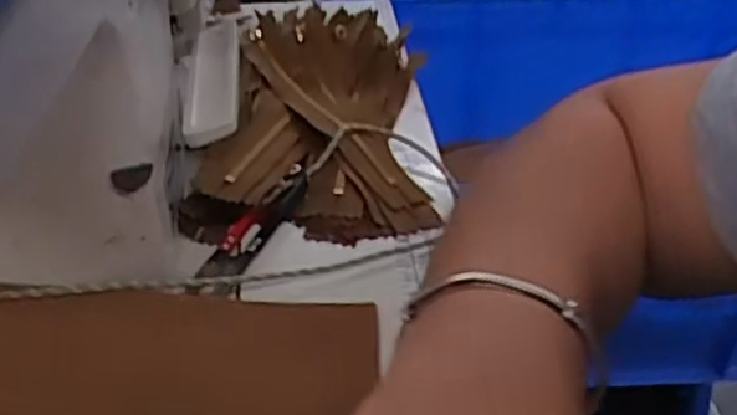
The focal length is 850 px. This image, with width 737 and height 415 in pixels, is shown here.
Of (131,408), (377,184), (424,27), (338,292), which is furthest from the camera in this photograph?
(424,27)

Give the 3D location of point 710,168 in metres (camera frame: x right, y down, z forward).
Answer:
(0.115, -0.013, 0.295)

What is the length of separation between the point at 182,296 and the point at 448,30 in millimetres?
531

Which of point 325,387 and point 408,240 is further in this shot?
point 408,240

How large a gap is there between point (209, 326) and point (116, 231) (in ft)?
0.182

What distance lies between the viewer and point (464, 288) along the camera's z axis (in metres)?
0.254

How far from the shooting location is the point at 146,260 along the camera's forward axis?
359mm

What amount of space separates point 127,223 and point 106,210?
12 mm

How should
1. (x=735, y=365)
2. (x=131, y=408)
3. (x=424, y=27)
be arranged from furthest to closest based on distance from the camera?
1. (x=424, y=27)
2. (x=735, y=365)
3. (x=131, y=408)

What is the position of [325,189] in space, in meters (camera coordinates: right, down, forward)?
(-0.023, -0.009, 0.442)

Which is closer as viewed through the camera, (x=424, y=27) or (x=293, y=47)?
(x=293, y=47)

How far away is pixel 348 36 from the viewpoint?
21.51 inches

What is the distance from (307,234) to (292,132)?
0.081 meters

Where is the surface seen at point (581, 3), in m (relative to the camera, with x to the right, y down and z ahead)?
(0.205, -0.197, 0.851)

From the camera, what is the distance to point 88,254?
342 millimetres

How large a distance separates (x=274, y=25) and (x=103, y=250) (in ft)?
0.881

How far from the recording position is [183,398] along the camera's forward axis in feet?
1.142

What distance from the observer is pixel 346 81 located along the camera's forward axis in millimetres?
544

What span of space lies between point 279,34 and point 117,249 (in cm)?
25.4

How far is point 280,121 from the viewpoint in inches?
19.19

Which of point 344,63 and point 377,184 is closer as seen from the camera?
point 377,184

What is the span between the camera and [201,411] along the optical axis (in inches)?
13.77

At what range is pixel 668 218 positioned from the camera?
32.6cm
